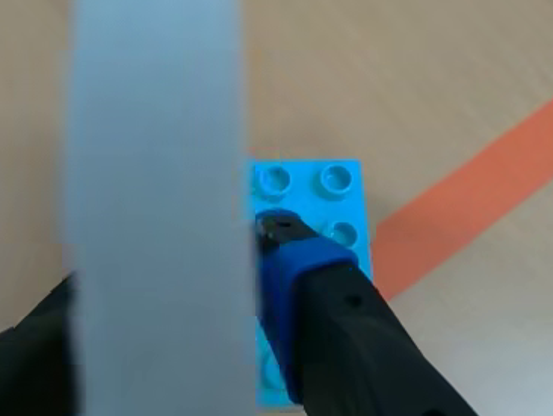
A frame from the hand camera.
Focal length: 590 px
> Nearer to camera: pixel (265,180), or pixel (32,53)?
pixel (265,180)
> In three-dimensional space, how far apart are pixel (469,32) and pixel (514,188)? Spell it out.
six centimetres
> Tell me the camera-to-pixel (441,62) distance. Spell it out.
twenty centimetres
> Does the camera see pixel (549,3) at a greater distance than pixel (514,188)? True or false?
true
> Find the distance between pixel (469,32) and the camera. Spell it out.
twenty centimetres
